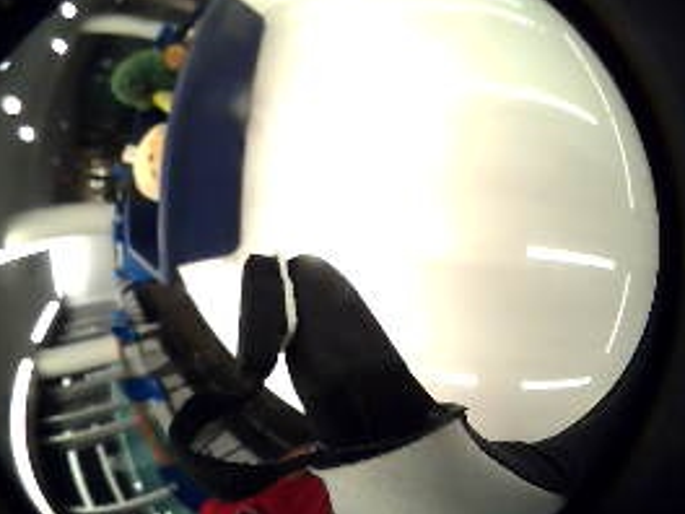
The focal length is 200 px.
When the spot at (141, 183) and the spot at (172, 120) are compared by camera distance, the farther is the spot at (141, 183).
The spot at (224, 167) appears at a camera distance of 0.17 m.
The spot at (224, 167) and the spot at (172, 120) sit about 0.07 m from each other.
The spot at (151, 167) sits 0.15 m from the camera.
